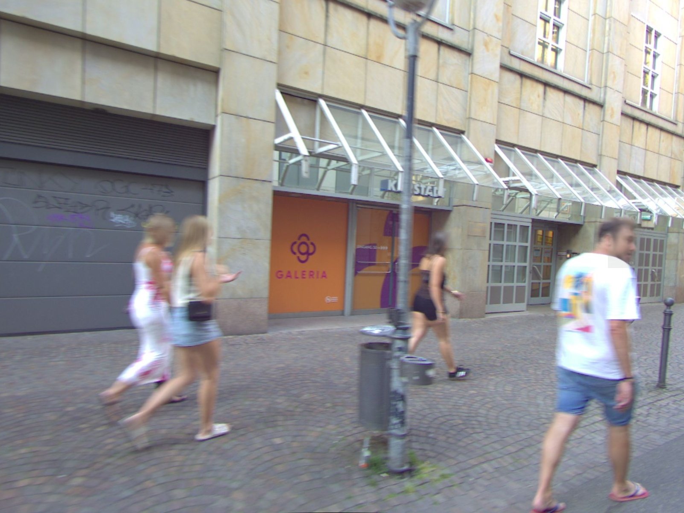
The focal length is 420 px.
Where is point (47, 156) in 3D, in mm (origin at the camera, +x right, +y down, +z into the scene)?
(-4001, -1311, 5697)

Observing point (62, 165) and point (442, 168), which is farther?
point (442, 168)

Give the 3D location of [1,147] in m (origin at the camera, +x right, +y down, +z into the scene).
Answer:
(-4.42, -1.36, 5.43)

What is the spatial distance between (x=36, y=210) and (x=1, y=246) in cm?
62

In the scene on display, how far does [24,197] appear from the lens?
568 centimetres

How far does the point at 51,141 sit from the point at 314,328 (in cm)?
511

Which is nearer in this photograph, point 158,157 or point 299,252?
point 158,157

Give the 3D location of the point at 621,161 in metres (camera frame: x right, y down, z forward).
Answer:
(8.33, -2.71, 12.64)

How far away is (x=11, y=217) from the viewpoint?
562 cm

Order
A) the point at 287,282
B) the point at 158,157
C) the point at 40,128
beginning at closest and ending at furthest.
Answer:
1. the point at 40,128
2. the point at 158,157
3. the point at 287,282

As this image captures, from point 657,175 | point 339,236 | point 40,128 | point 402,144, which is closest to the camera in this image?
point 402,144

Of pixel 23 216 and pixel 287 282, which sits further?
pixel 287 282

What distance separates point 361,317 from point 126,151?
516 centimetres

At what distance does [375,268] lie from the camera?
924 cm

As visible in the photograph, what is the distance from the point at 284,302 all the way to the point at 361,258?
193 cm

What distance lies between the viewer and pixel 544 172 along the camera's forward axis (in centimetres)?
1089

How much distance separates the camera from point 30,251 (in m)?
5.76

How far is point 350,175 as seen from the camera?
6.29 metres

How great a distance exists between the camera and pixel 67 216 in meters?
5.95

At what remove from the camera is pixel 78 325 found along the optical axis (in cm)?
610

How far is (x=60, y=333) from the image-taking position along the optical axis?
231 inches

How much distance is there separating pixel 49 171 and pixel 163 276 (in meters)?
4.22

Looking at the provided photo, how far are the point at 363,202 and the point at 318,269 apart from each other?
5.38 ft
